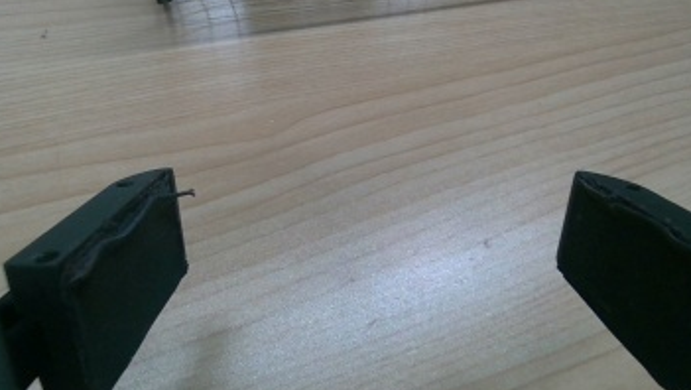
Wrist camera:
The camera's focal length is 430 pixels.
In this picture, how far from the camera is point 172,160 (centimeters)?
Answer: 15.2 centimeters
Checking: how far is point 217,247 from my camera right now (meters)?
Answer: 0.134 meters
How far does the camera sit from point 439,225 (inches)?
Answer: 5.8 inches
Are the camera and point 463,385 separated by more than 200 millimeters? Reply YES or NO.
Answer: NO
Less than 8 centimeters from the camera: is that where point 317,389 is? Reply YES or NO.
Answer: NO
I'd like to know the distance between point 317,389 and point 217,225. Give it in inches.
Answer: 2.3 inches
